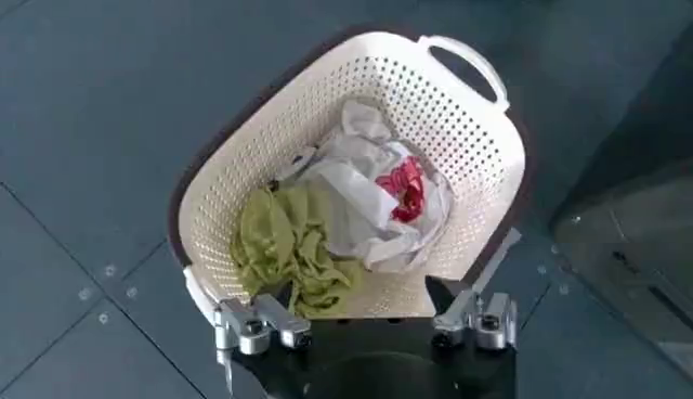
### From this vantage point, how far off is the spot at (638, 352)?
65.4 cm

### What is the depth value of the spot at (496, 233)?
43.4 cm

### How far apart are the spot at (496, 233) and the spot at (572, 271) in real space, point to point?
37.6 cm

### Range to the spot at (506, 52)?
79.1 cm

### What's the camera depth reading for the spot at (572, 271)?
69.0 cm

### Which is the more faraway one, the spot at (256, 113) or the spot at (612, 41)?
the spot at (612, 41)

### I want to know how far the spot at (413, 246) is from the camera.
54.9 cm

